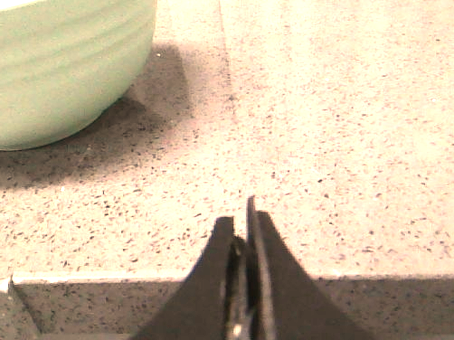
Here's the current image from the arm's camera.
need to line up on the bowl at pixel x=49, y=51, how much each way To line the gripper up with the bowl at pixel x=49, y=51, it should move 8.9 cm to the left and 3.1 cm up.
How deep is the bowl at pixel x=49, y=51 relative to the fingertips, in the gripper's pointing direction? Looking down the gripper's axis, the fingertips are behind the bowl at pixel x=49, y=51 by 10.5 cm.
